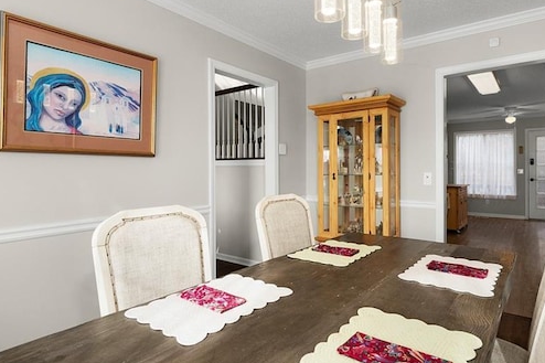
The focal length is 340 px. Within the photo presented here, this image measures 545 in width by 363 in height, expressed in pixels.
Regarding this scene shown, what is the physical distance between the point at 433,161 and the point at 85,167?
111 inches

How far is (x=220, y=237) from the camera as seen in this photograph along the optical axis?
443 centimetres

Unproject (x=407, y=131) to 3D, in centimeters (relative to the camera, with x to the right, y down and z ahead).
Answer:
(134, -49, 323)

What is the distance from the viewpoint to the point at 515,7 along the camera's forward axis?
8.13ft

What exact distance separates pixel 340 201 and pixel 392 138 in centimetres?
83

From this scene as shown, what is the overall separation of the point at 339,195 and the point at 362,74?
1331 mm

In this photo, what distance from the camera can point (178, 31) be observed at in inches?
104

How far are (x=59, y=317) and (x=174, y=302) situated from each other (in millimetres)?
1329

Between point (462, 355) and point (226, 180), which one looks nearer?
point (462, 355)

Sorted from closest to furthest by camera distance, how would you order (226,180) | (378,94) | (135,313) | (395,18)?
1. (135,313)
2. (395,18)
3. (378,94)
4. (226,180)

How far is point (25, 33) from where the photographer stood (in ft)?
6.11

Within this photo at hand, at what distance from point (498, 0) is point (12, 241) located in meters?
3.53

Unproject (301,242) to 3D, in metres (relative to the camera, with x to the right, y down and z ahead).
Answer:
(0.19, 0.38, 2.11)

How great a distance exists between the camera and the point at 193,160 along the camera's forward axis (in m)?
2.75

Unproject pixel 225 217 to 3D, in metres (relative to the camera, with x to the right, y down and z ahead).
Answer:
(-0.59, 0.46, 4.38)

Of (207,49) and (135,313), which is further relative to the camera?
(207,49)

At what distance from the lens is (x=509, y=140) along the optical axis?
7.56 m

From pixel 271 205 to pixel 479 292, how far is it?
44.8 inches

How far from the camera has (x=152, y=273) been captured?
1388 millimetres

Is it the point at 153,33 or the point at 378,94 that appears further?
the point at 378,94

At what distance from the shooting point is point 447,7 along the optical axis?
2.52m

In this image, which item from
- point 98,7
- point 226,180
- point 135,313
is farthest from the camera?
point 226,180

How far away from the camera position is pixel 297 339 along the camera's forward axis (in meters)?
0.89
